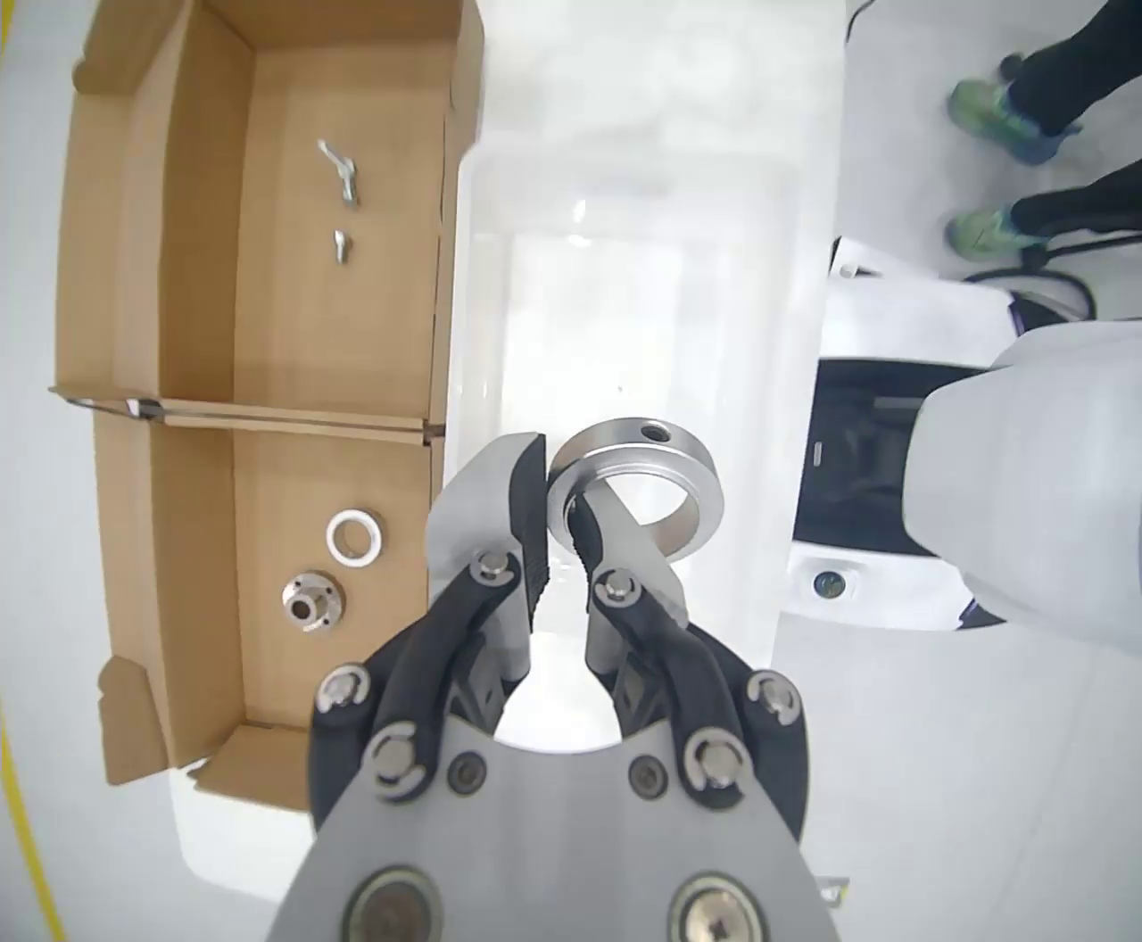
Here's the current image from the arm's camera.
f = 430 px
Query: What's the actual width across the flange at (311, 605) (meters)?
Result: 0.057 meters
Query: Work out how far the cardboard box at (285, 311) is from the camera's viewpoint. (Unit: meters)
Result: 0.355 meters
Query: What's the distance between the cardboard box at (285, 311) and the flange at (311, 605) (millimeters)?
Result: 253 millimeters
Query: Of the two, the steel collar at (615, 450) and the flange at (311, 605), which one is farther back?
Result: the flange
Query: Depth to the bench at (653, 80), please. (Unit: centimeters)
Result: 31.5 centimeters
